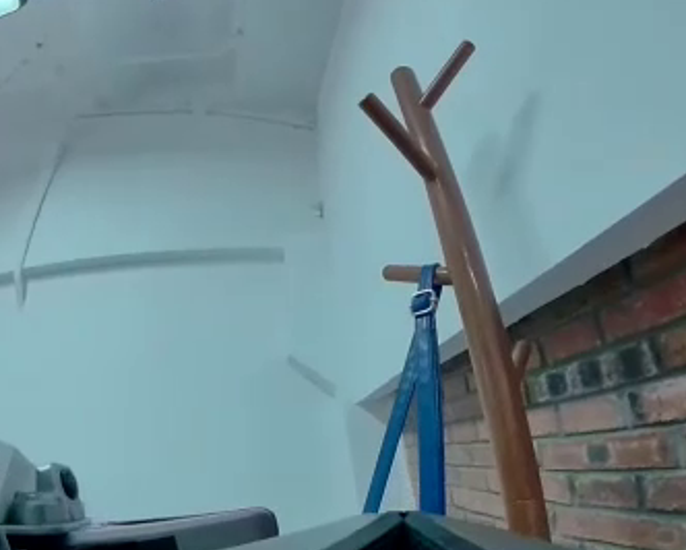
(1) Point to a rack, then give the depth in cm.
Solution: 472,292, 24.1 cm
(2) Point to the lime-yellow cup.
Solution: There isn't a lime-yellow cup in this view.
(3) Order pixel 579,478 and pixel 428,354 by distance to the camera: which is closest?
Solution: pixel 428,354
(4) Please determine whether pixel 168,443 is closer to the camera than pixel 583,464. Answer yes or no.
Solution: no
